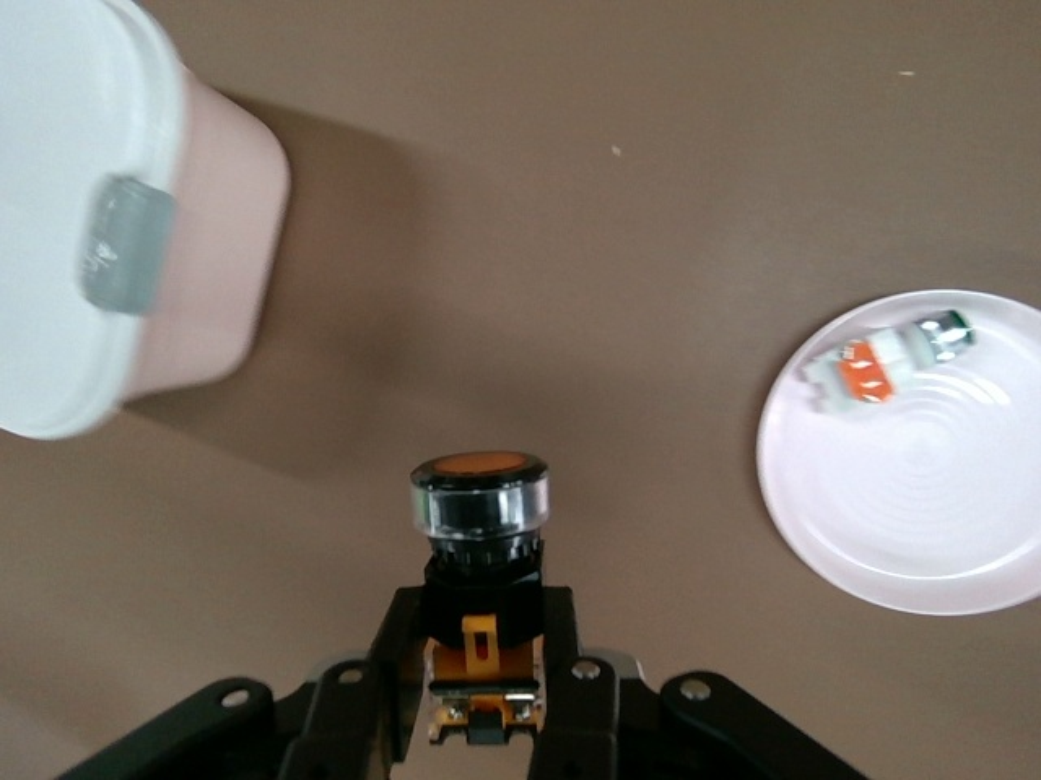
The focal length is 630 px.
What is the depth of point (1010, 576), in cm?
35.2
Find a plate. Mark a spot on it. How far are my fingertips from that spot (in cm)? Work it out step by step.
Where the fingertips would meet: at (482, 621), depth ≈ 16.4 cm
Plate: at (905, 496), depth ≈ 36.9 cm
Forward = object depth - fingertip depth = 36.9 - 16.4 = 20.5 cm
Right of the fingertips ≈ 23.6 cm
Down from the fingertips ≈ 0.2 cm
Straight-line distance = √(forward² + right² + down²) = √(20.5² + 23.6² + 0.2²) = 31.3 cm
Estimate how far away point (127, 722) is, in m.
0.529
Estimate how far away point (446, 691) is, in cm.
15.1
